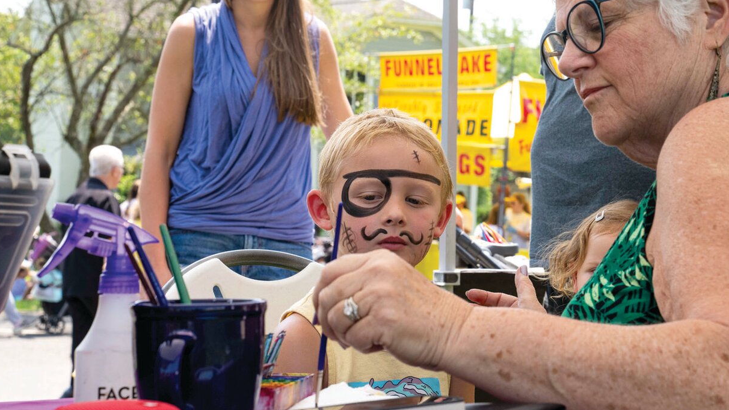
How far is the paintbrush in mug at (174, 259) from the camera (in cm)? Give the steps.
Edges: (160, 224), (186, 303)
Actual span ≈ 9.6 cm
Span in the image = √((186 − 160)² + (303 − 224)²) = 83 px
Focal length ≈ 910 px
Distance = focal length × actual span / span in the image = 910 × 9.6 / 83 = 105.3 cm
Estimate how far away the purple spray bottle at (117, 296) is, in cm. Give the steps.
Edges: (100, 210), (78, 401)
Actual span ≈ 23.7 cm
Span in the image = √((100 − 78)² + (401 − 210)²) = 192 px
Distance = focal length × actual span / span in the image = 910 × 23.7 / 192 = 112.3 cm
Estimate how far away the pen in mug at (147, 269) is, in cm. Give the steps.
Edges: (127, 227), (163, 306)
Actual span ≈ 9.7 cm
Span in the image = √((163 − 127)² + (306 − 227)²) = 87 px
Distance = focal length × actual span / span in the image = 910 × 9.7 / 87 = 101.5 cm
